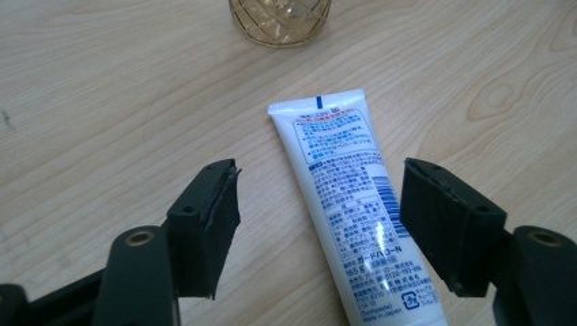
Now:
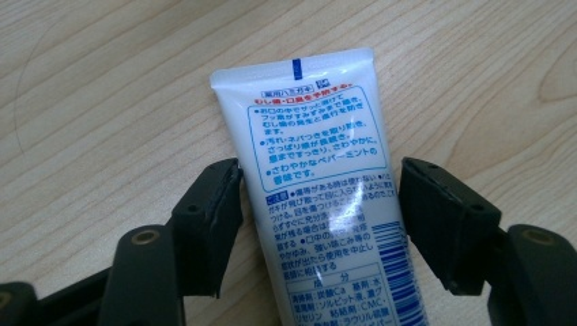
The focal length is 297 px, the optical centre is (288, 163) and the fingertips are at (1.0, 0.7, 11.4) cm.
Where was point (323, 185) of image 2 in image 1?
[341, 157]
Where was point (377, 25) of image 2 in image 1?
[365, 79]
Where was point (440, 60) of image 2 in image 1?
[405, 98]
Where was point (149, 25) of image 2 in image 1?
[226, 81]
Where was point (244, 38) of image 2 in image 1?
[285, 87]
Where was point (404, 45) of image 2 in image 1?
[382, 90]
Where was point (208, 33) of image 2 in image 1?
[263, 85]
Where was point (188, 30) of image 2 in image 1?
[250, 83]
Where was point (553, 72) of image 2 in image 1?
[474, 103]
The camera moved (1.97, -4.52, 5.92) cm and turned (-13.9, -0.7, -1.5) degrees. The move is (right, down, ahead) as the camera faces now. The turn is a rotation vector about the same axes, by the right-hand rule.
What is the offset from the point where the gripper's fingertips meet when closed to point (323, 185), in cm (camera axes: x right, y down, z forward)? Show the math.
In image 1: (341, 157)
Lens distortion: small
With the camera's turn undone = (341, 157) rotated by (13.9, 0.7, 1.5) degrees = (348, 85)
Disparity in y = 85 - 185 = -100 px
Pixels from centre = 85 - 163 = -78 px
Depth = (focal length * move down - pixels from centre * move ahead) / disparity = (297 * (-4.52) - (-78) * 5.92) / (-100) = (-1342.44 - (-461.76)) / (-100) = -880.68 / (-100) = 8.8 cm
Right of the camera = (x - centre x) * depth / focal length = (323 - 288) * 8.8 / 297 = 1.0 cm
Down from the camera = (y - centre y) * depth / focal length = (185 - 163) * 8.8 / 297 = 0.7 cm
From the fingertips = (right, down, depth) - fingertips = (1.0, 0.7, 8.8) - (1.0, 0.7, 11.4) = (0.0, 0.0, -2.6) cm
Between the fingers? yes
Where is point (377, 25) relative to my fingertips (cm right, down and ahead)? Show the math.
In image 1: (365, 79)
Lens distortion: small
With the camera's turn undone = (365, 79) rotated by (13.9, 0.7, 1.5) degrees = (381, -4)
Disparity in y = -4 - 25 = -29 px
Pixels from centre = -4 - 163 = -167 px
Depth = (focal length * move down - pixels from centre * move ahead) / disparity = (297 * (-4.52) - (-167) * 5.92) / (-29) = (-1342.44 - (-988.64)) / (-29) = -353.8 / (-29) = 12.2 cm
Right of the camera = (x - centre x) * depth / focal length = (377 - 288) * 12.2 / 297 = 3.7 cm
Down from the camera = (y - centre y) * depth / focal length = (25 - 163) * 12.2 / 297 = -5.7 cm
From the fingertips = (right, down, depth) - fingertips = (3.7, -5.7, 12.2) - (1.0, 0.7, 11.4) = (2.7, -6.4, 0.8) cm
Between the fingers? no
